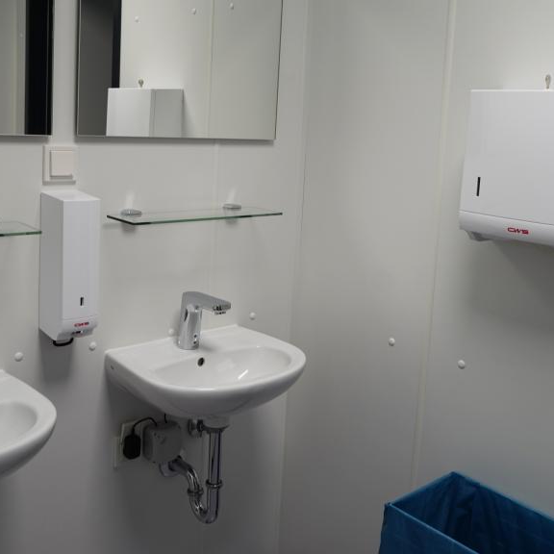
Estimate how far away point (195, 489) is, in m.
2.008
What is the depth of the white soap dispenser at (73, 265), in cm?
164.6
